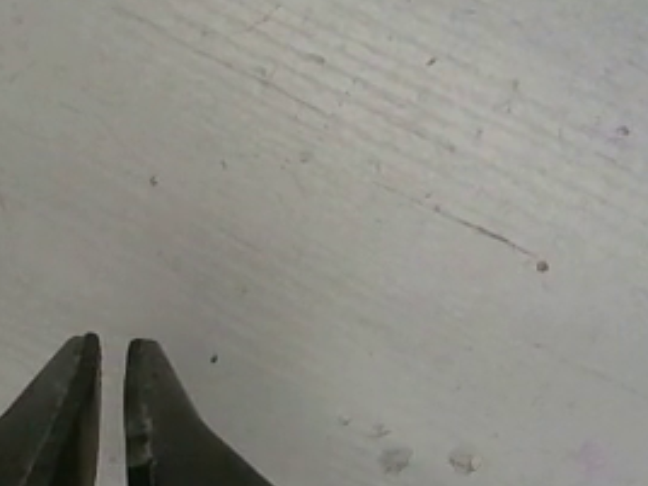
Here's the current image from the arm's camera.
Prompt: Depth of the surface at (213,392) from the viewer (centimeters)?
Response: Roughly 22.0 centimeters from the viewpoint.

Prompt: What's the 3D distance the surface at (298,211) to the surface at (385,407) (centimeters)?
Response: About 5.0 centimeters apart.

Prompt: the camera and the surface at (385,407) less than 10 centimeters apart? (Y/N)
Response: N

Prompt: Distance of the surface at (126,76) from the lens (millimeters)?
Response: It's roughly 214 millimeters from the lens.

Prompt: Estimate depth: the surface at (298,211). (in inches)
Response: Depth: 8.7 inches.

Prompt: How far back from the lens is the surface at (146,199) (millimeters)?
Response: Roughly 216 millimeters.

